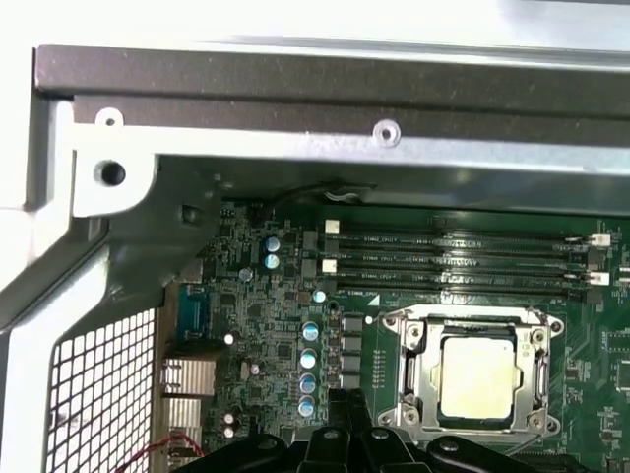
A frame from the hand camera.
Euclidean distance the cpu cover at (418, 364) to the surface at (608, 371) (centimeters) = 11.1
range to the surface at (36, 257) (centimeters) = 7.2
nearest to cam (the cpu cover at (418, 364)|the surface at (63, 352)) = surface at (63, 352)
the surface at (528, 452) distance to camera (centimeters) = 21.7
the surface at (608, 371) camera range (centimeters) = 21.9
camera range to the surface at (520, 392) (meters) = 0.210
